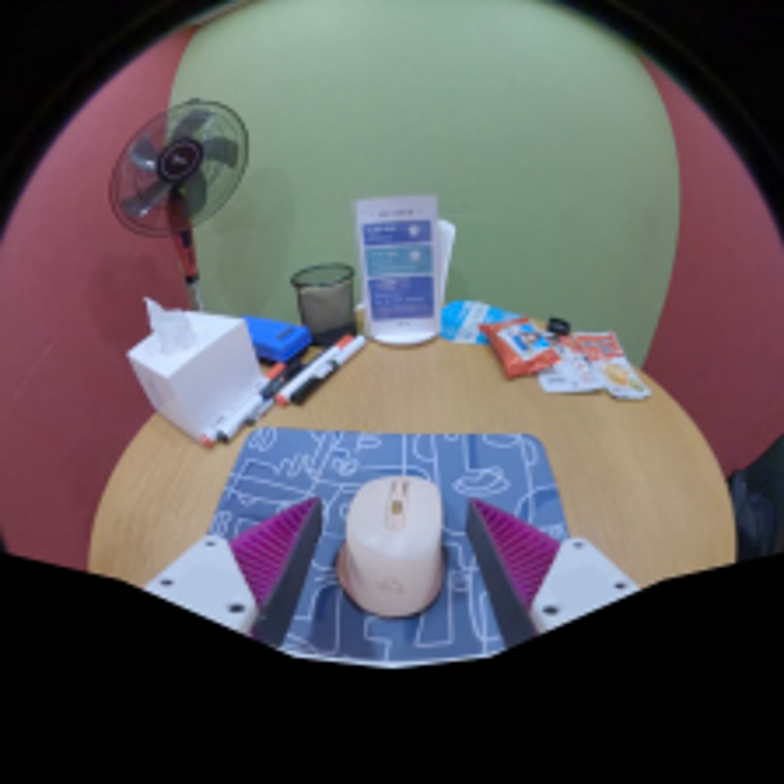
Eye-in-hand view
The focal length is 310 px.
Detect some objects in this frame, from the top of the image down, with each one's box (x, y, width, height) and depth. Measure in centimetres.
- white sign stand: [354, 196, 101, 150], 35.2 cm
- black mesh pen holder: [290, 262, 67, 84], 39.2 cm
- white tissue box: [126, 312, 136, 129], 26.4 cm
- blue box: [242, 315, 70, 49], 37.4 cm
- small black object: [546, 318, 24, 18], 44.3 cm
- orange snack packet: [480, 318, 80, 60], 37.1 cm
- marker pen: [276, 336, 78, 70], 35.9 cm
- marker pen: [290, 336, 78, 70], 40.4 cm
- marker pen: [262, 357, 39, 42], 35.8 cm
- small black object: [262, 374, 25, 25], 34.8 cm
- marker pen: [214, 396, 59, 48], 28.8 cm
- blue mouse pad: [210, 427, 357, 241], 26.3 cm
- beige computer mouse: [336, 476, 108, 140], 15.7 cm

